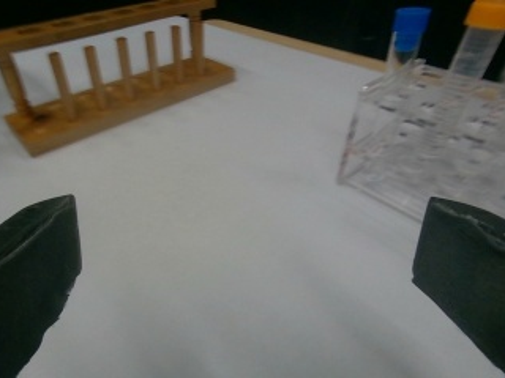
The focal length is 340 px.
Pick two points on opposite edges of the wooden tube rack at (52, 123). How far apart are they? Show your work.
Physical span ~ 19.5 cm
Edge pixels: (10, 94), (203, 39)
Span in the image = sqrt((203 - 10)**2 + (94 - 39)**2) = 201 px
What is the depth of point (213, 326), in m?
0.167
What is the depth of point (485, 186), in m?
0.191
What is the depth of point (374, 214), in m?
0.227
